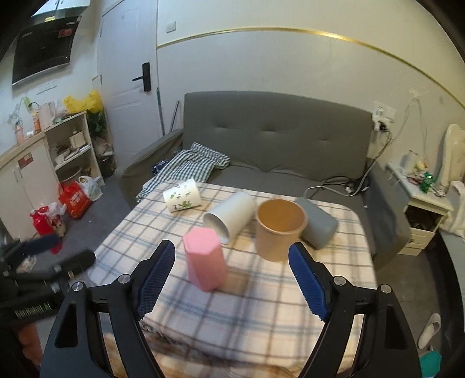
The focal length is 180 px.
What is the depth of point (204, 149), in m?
1.068
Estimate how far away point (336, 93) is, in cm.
76.6
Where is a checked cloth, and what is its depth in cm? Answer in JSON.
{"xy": [259, 320], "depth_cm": 21.6}
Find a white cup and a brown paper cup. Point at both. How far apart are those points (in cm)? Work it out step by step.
White cup: at (231, 215), depth ≈ 32.3 cm
Brown paper cup: at (281, 221), depth ≈ 33.3 cm
Gap across the image ≈ 9.7 cm
Depth gap = 33.3 - 32.3 = 1.0 cm
Total distance = sqrt(gap across the image^2 + depth gap^2) = sqrt(9.7^2 + 1.0^2) = 9.8 cm
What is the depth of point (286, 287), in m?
0.261
